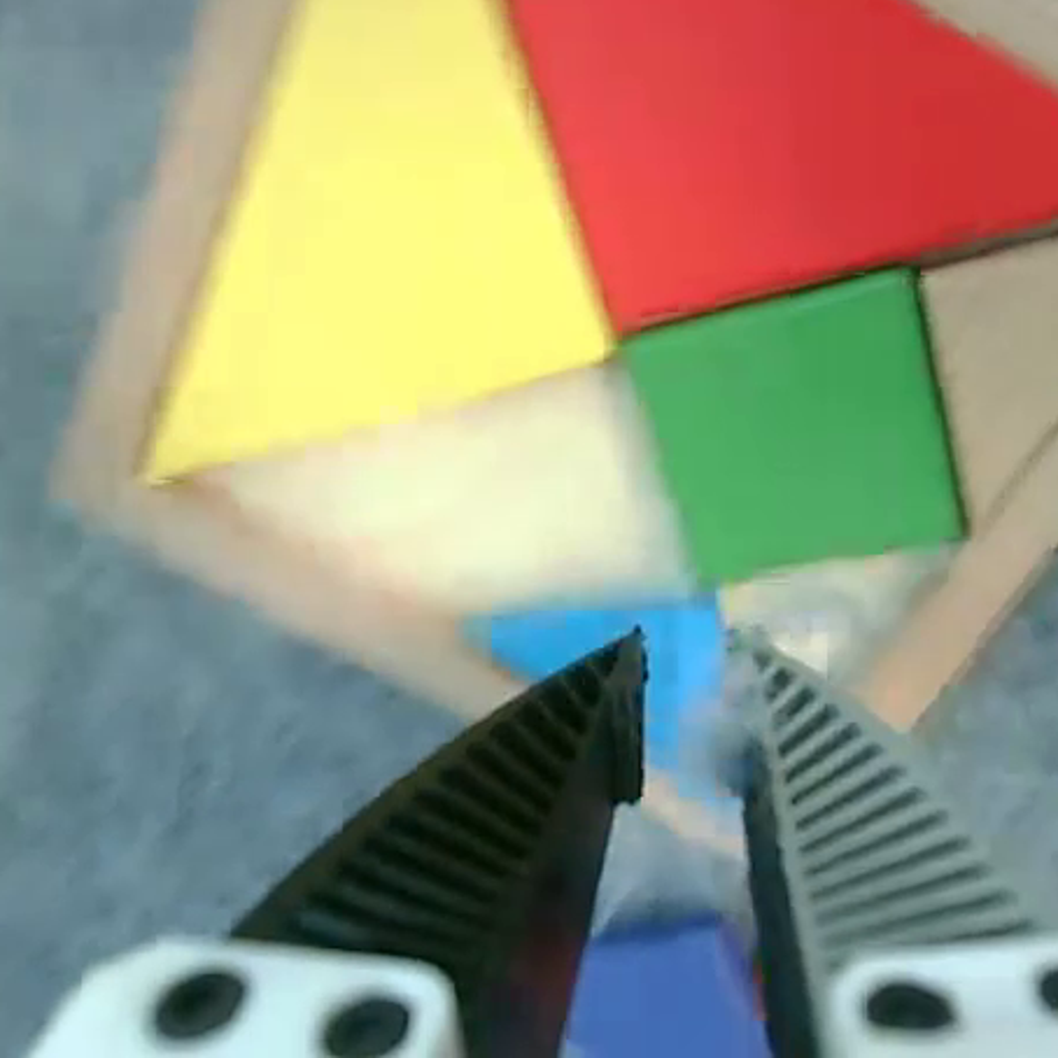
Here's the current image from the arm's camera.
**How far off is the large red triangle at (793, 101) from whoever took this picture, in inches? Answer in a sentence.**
In this image, the depth of the large red triangle at (793, 101) is roughly 4.6in.

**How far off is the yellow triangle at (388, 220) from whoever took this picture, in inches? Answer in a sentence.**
In this image, the depth of the yellow triangle at (388, 220) is roughly 5.0in.

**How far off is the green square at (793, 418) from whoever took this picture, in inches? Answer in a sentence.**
In this image, the depth of the green square at (793, 418) is roughly 5.1in.

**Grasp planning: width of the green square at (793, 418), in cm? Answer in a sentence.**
The true width of the green square at (793, 418) is 3.6cm.

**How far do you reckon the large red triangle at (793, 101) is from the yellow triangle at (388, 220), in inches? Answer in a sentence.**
The straight-line distance between the large red triangle at (793, 101) and the yellow triangle at (388, 220) is 2.0in.

